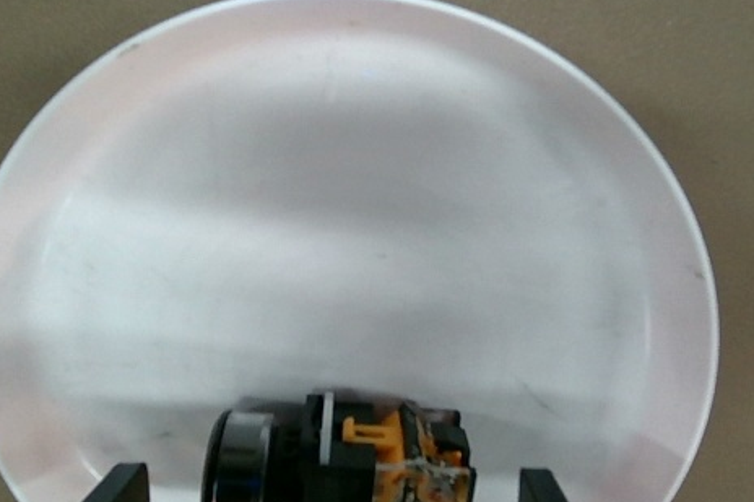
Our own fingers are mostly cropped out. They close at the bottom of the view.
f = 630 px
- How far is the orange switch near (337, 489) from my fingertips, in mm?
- 13 millimeters.
